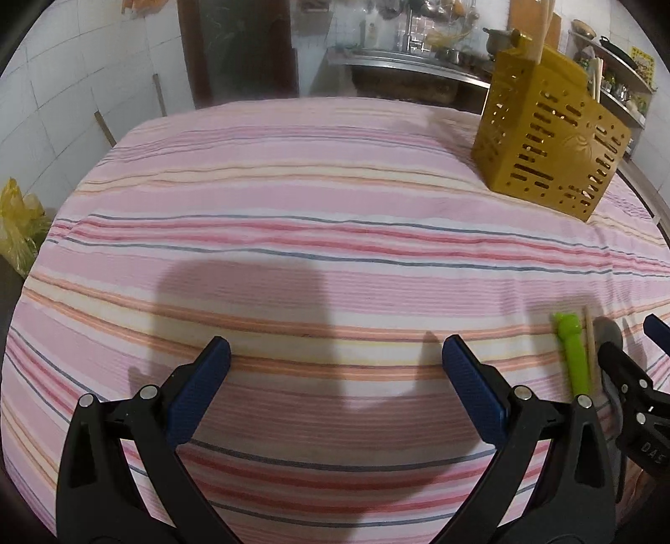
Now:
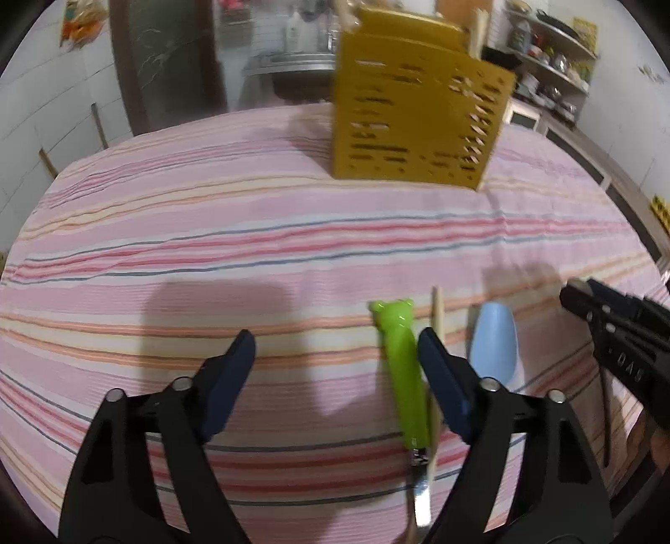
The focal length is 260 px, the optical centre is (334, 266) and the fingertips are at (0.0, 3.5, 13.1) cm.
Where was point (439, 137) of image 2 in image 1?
[575, 173]
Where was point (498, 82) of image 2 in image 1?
[620, 136]
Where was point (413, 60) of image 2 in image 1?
[575, 104]
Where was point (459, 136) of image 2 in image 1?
[588, 175]
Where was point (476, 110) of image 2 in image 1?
[603, 157]
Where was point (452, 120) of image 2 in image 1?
[587, 161]
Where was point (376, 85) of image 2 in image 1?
[547, 118]
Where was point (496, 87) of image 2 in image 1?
[619, 140]
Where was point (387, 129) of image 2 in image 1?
[543, 157]
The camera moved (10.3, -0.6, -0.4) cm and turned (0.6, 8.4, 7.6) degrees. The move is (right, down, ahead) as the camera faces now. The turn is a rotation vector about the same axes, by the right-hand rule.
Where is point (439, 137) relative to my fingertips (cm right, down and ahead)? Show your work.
Same point in image 1: (575, 173)
Lens distortion: too large to triangulate
Estimated depth ≈ 18.8 cm
Right of the camera ≈ 8.9 cm
Down from the camera ≈ -11.0 cm
From the fingertips = (right, down, depth) - fingertips = (8.9, -11.0, 18.8) - (0.0, 3.5, 13.1) = (8.9, -14.5, 5.7) cm
Between the fingers? no
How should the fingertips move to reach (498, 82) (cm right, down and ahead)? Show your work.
Same point in image 1: (620, 136)
Lens distortion: too large to triangulate
Estimated depth ≈ 14.0 cm
Right of the camera ≈ 13.5 cm
Down from the camera ≈ -15.2 cm
From the fingertips = (right, down, depth) - fingertips = (13.5, -15.2, 14.0) - (0.0, 3.5, 13.1) = (13.5, -18.7, 0.9) cm
Between the fingers? no
